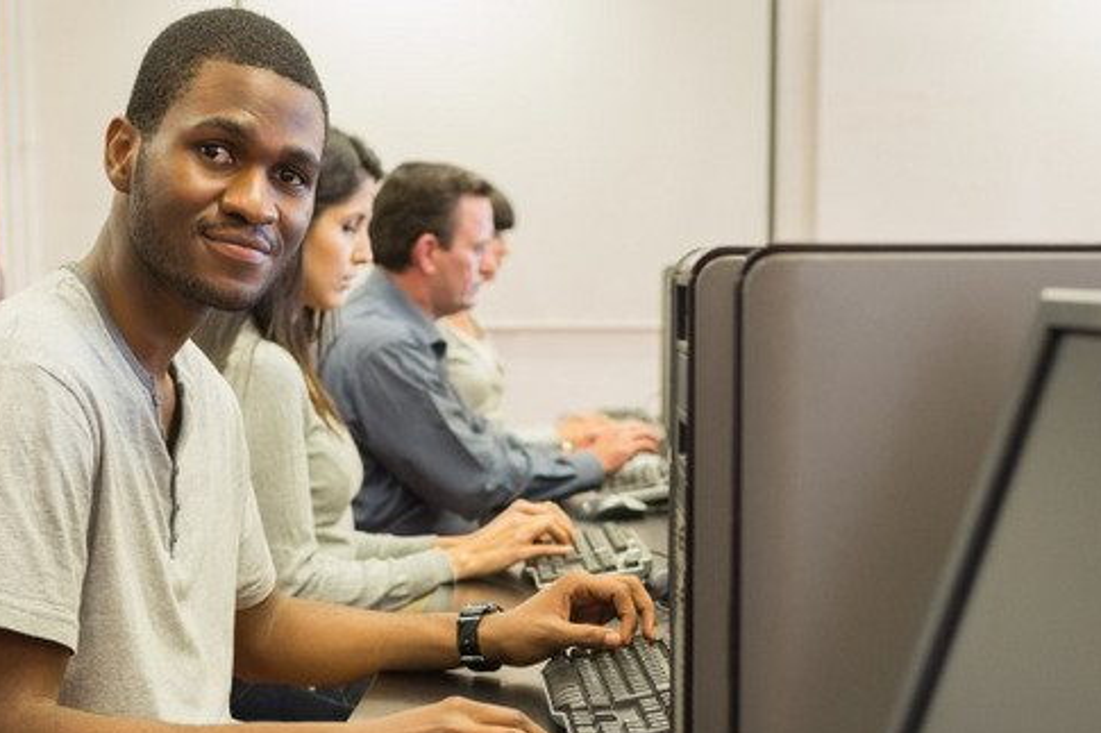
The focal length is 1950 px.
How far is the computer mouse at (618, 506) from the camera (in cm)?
319.5
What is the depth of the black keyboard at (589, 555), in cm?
238.7
